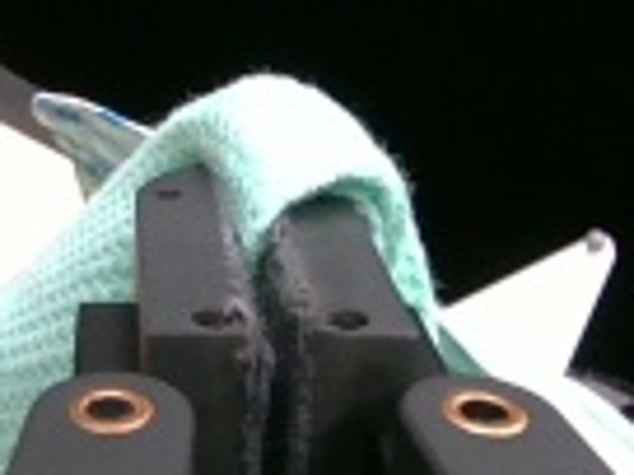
Depth-wise, the point at <403, 34> or the point at <296, 421>: which comes first?

point at <296, 421>

distance the point at <370, 100> and the point at <571, 34>
In cm, please. Leave out the unit.

25

how far is the point at <296, 421> from the point at <403, 34> in real life
In cm, please. Leave out the unit.

117

How far into the scene is the point at <561, 221>, counting from the camera, in cm? Leave out the unit.

121

What is the depth value of the point at <207, 374>, in cm? Leave out the unit.

8

How far away from the viewer does the point at <571, 34> sit, in cm? Leave out the unit.

114

I want to know how far the point at <370, 100> is from the camera. In cm, please. Leave out the unit.

127

